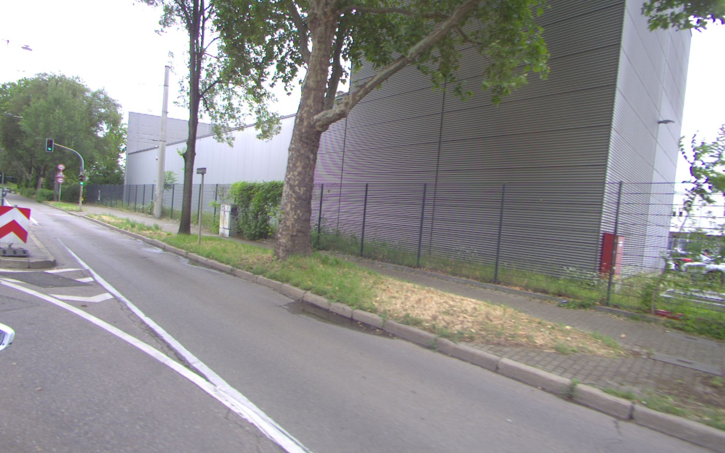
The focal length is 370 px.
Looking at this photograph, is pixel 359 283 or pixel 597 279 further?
pixel 597 279

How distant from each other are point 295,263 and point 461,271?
15.9ft

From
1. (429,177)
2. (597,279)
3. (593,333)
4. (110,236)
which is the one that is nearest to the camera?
(593,333)

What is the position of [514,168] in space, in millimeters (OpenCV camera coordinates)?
(4930, -2162, 12231)

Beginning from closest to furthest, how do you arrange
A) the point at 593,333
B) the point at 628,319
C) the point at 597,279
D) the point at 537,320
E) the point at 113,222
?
the point at 593,333 < the point at 537,320 < the point at 628,319 < the point at 597,279 < the point at 113,222

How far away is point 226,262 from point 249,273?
1461mm

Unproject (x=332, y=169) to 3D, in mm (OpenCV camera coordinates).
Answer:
(-1590, -3272, 18869)

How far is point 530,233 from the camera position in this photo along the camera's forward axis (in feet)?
38.8

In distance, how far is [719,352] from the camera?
5.81 meters

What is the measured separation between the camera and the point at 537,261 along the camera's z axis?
11609mm

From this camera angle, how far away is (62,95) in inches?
1695

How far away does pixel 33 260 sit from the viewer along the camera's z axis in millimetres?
7776

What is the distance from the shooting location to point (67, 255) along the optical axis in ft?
32.3

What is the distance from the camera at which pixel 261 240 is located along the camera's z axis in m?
17.6

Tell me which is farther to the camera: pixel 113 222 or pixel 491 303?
pixel 113 222

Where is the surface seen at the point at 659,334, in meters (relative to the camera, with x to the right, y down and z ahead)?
(5.18, 1.65, 6.54)

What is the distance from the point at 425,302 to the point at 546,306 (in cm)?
313

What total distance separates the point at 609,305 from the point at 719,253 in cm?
203

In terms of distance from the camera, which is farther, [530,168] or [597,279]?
[530,168]

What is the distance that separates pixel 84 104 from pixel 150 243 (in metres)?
47.0

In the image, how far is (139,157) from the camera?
46173 mm

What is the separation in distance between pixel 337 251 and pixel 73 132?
45161 millimetres

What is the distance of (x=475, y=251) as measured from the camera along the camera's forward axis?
12666 mm
